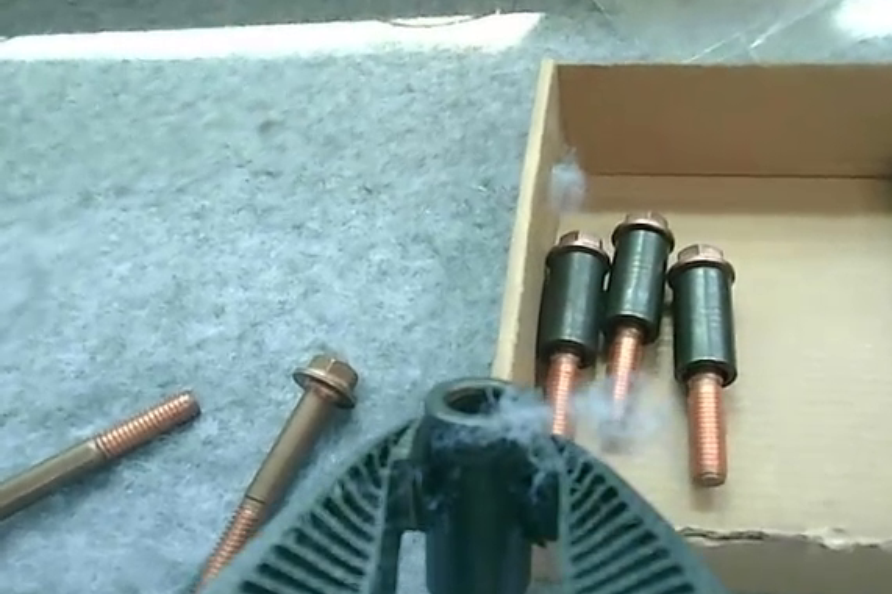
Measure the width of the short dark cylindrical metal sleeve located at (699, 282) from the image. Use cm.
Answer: 1.7
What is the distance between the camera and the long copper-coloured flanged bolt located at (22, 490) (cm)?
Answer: 19.7
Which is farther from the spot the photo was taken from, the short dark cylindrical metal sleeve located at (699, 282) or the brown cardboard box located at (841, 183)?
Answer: brown cardboard box
